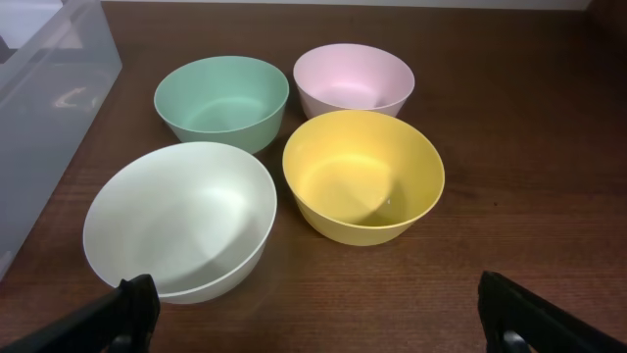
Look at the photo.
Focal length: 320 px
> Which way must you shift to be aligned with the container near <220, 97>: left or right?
left
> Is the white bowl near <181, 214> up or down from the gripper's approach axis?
down
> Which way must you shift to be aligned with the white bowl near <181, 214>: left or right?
left
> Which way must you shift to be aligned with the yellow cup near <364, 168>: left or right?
right
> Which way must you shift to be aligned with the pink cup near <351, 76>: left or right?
right
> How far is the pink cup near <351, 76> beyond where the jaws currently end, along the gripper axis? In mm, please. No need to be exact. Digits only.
316
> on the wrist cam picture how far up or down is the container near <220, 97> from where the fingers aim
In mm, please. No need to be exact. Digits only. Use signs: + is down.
-4
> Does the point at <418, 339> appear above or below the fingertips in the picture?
below
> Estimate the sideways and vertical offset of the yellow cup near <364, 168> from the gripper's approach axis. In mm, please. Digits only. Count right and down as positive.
[49, 45]
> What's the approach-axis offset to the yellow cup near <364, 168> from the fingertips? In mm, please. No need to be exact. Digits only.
199
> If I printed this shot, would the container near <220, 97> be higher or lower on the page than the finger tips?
higher
